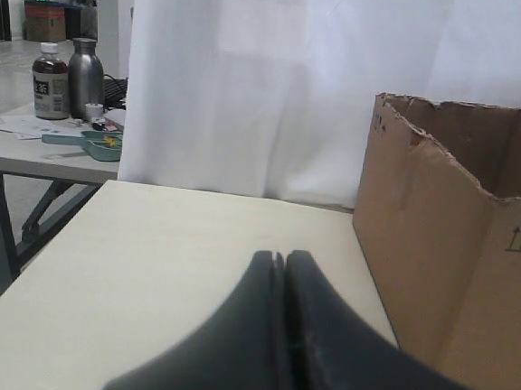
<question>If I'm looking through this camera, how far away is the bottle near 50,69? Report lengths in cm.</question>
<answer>101.0 cm.</answer>
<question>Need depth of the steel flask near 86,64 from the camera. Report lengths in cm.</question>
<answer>112.1 cm.</answer>
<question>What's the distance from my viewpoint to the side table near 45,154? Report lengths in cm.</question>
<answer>85.0 cm.</answer>
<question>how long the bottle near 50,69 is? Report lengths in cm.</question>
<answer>17.2 cm.</answer>
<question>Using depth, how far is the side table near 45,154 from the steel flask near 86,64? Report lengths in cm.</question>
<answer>36.7 cm.</answer>
